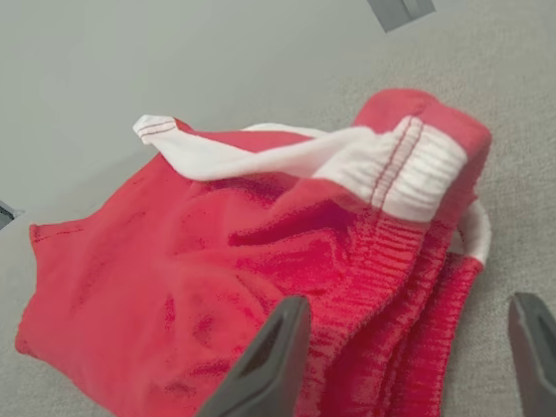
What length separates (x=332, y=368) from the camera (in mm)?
123

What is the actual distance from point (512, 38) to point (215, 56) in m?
0.577

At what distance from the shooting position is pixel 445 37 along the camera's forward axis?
27.8 cm

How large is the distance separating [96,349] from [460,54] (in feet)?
0.710

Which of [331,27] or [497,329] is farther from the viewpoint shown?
[331,27]

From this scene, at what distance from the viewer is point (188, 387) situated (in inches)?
5.69

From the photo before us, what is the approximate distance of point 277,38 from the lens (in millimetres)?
701

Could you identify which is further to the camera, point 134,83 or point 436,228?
point 134,83

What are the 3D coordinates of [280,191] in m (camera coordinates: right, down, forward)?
(0.001, -0.005, 0.169)

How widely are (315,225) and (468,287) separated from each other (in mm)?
48

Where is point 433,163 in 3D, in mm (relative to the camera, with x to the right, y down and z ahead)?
(38, -11, 120)

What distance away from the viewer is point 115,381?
0.190 meters

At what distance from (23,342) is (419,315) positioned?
22.4cm

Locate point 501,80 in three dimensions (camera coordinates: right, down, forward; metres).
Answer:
(0.096, -0.057, 0.206)

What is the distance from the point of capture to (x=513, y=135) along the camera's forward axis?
175 mm

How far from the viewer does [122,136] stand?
0.942 meters

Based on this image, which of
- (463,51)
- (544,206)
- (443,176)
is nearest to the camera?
(443,176)

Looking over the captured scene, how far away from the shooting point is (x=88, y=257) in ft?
0.902

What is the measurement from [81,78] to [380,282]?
840 mm

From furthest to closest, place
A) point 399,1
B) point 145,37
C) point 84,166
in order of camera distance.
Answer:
1. point 84,166
2. point 145,37
3. point 399,1

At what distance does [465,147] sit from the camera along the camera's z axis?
0.120 metres

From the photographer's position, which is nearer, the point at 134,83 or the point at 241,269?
the point at 241,269

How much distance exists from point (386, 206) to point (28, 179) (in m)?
1.136
